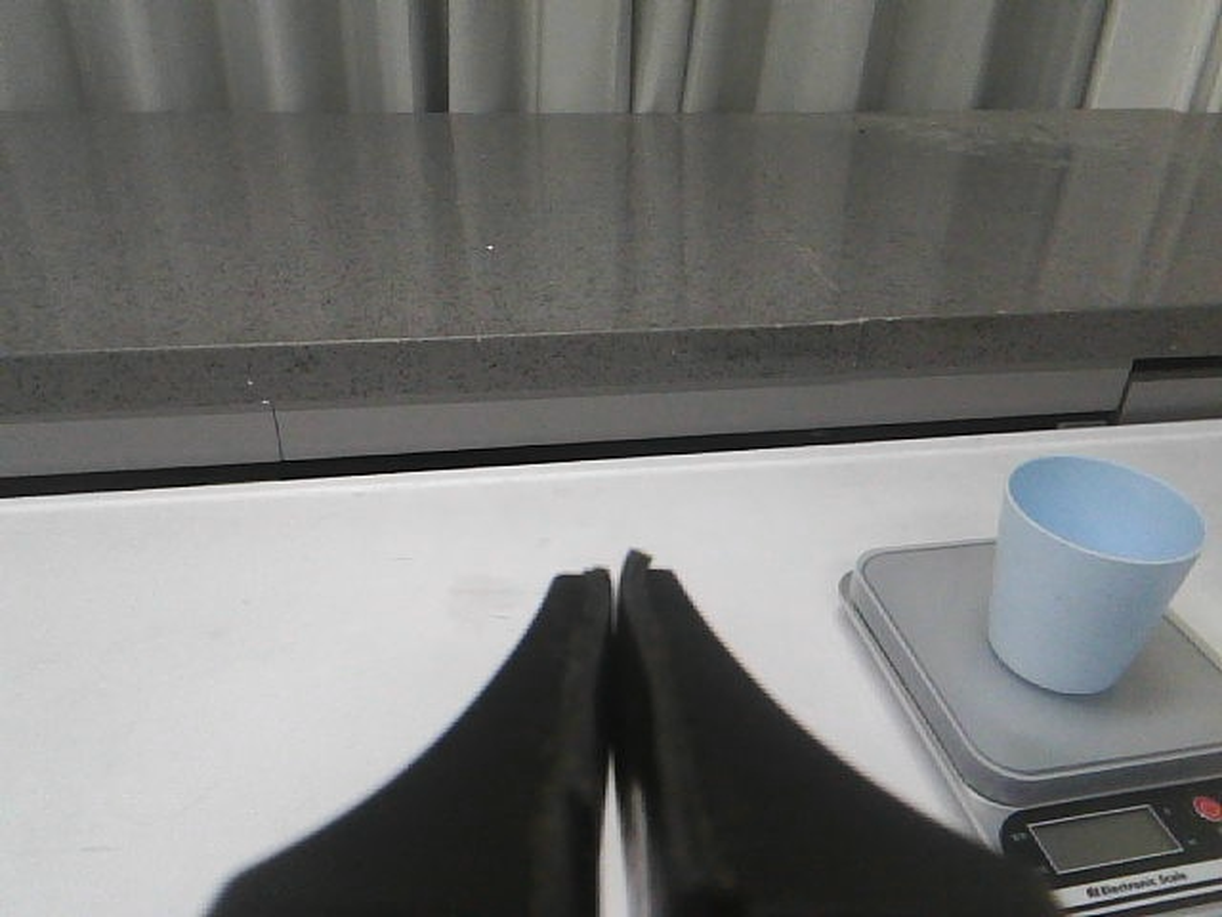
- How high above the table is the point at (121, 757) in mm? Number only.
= 0
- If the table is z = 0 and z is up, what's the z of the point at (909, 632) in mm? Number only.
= 37
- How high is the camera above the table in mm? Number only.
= 340
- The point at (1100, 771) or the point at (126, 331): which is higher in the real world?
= point at (126, 331)
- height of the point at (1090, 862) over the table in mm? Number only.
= 27
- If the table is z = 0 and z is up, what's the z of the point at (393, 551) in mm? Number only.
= 0
